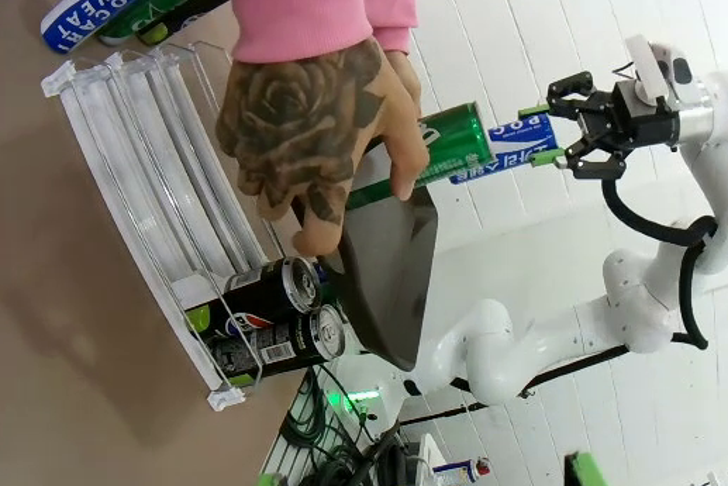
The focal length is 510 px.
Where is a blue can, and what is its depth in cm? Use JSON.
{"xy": [516, 141], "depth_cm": 54.1}
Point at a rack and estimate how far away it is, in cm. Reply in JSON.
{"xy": [140, 109], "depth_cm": 45.3}
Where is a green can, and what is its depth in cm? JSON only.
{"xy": [142, 7], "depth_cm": 38.1}
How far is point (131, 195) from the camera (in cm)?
42.7
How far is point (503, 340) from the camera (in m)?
1.009
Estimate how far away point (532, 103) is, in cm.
181.8
